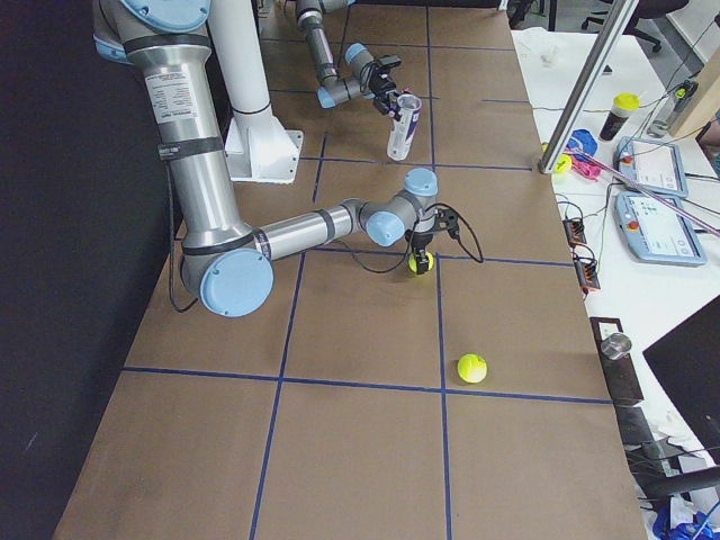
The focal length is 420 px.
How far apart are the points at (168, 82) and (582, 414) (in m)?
1.069
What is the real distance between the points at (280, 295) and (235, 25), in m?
0.709
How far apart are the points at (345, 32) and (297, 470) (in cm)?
191.8
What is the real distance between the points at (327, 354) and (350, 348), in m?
0.060
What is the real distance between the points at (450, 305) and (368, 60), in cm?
83.7
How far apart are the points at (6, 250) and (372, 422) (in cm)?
80.8
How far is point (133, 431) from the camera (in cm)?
95.6
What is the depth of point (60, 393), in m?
0.951
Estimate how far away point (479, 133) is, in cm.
157.5
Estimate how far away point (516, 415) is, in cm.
97.6
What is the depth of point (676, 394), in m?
0.940
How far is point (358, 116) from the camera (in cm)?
163.2
